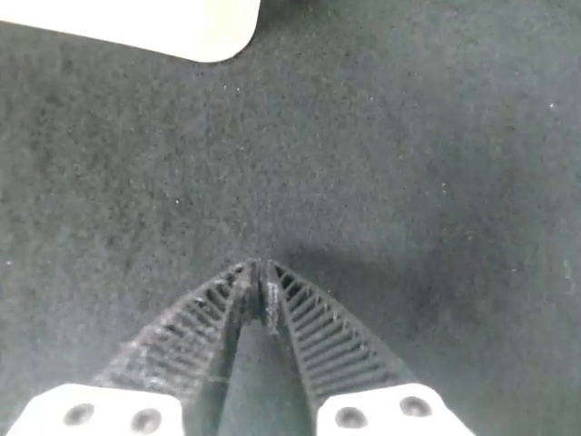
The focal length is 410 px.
In this image, the depth of the basket seen at 164,22 is roughly 6.4 inches.
The spot at pixel 185,373 sits 3.5 inches from the camera.
The scene depth at the spot at pixel 206,153 is 6.7 inches.
The spot at pixel 456,292 has a depth from the camera of 7.0 inches.
From the spot at pixel 175,233 to the spot at pixel 185,373 it is 3.4 inches.
Going straight from the spot at pixel 526,344 to the basket seen at 164,22 covers 8.0 inches.
The distance separating the spot at pixel 359,422 and the spot at pixel 456,292 is roughly 4.5 inches.
Between the spot at pixel 359,422 and the spot at pixel 526,344, the one that lies farther from the camera is the spot at pixel 526,344.
